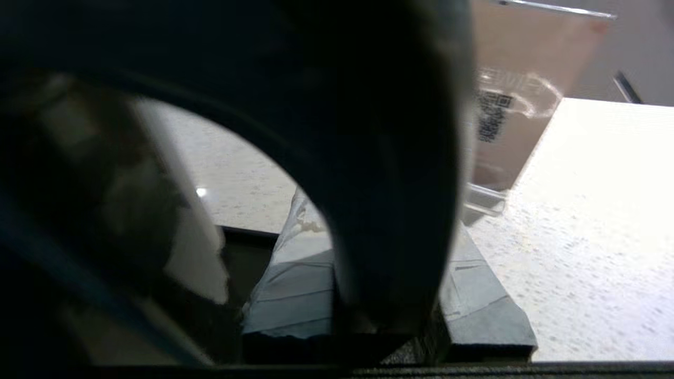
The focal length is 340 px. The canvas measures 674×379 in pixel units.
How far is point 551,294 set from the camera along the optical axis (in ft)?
0.74

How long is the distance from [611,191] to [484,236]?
0.433ft

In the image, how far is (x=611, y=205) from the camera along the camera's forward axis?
0.28 m

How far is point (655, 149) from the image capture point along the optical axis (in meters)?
0.33

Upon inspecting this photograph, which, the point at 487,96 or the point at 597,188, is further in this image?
the point at 597,188

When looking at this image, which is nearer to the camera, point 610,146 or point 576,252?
point 576,252

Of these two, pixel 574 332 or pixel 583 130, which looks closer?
pixel 574 332

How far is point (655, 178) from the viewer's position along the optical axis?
29.9 centimetres

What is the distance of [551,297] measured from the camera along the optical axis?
0.741 feet

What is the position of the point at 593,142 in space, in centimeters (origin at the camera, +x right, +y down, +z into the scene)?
(25.4, -4.8, 33.1)

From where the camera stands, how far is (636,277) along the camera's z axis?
235 millimetres

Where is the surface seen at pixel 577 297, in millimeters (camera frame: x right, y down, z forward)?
(162, 72, 225)

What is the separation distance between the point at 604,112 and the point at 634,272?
212 mm

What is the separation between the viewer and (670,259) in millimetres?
245

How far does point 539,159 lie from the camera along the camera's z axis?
31.4 centimetres

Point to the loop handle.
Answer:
(390, 173)

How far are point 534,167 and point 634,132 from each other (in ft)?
0.45

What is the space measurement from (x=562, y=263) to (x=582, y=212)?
59mm
